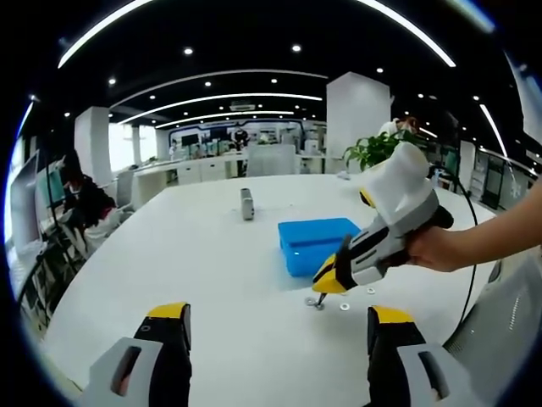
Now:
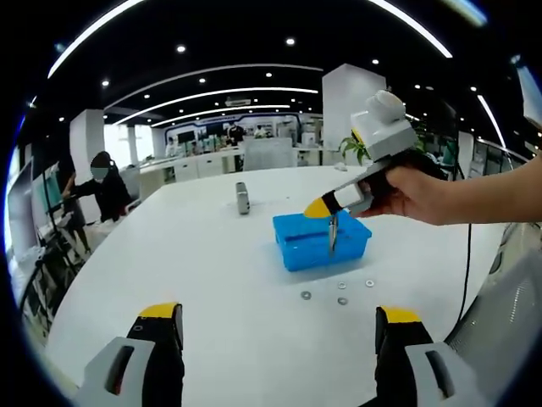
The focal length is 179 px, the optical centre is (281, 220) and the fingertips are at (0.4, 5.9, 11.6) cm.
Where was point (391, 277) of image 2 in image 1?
[392, 285]
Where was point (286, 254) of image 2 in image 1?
[290, 260]
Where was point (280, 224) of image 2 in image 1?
[285, 230]
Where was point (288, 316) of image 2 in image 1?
[291, 320]
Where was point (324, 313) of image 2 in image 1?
[326, 318]
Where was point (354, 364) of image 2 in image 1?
[354, 368]
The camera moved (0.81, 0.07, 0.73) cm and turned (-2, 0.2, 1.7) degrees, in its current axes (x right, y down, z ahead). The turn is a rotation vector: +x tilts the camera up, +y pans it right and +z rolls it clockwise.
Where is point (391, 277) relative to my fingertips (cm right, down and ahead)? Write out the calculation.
In image 1: (392, 285)
Lens distortion: too large to triangulate
Depth ≈ 26.4 cm
Right of the camera ≈ 19.7 cm
Down from the camera ≈ 10.3 cm
Offset = (right, down, depth) - fingertips = (19.7, 10.3, 26.4) - (0.4, 5.9, 11.6) = (19.3, 4.4, 14.8) cm
Would the fingertips close on that exact spot? no
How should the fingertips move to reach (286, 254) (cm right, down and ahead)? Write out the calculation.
In image 1: (290, 260)
Lens distortion: small
With the camera's turn undone = (290, 260) rotated by (2, -0.2, -1.7) degrees = (290, 253)
Parallax in x = 290 - 286 = 4 px, too small to triangulate
Depth ≈ 28.5 cm
Right of the camera ≈ 0.9 cm
Down from the camera ≈ 5.6 cm
Offset = (right, down, depth) - fingertips = (0.9, 5.6, 28.5) - (0.4, 5.9, 11.6) = (0.5, -0.3, 16.9) cm
Would the fingertips close on that exact spot? no
